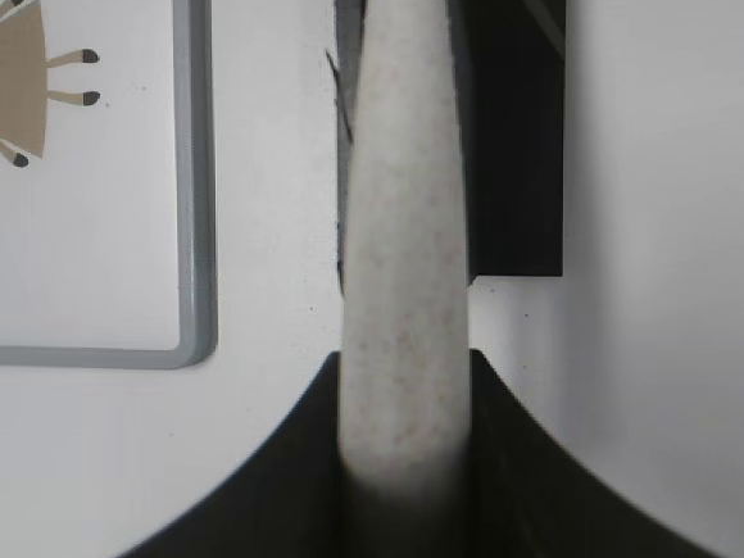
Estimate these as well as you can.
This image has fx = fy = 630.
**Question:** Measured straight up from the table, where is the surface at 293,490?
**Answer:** 16.0 cm

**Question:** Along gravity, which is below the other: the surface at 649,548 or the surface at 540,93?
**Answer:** The surface at 540,93

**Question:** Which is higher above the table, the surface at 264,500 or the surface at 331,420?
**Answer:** The surface at 264,500

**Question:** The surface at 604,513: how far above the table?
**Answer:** 16.2 cm

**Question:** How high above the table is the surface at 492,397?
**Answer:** 13.3 cm

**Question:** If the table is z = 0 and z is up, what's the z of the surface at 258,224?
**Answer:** 0.0 cm

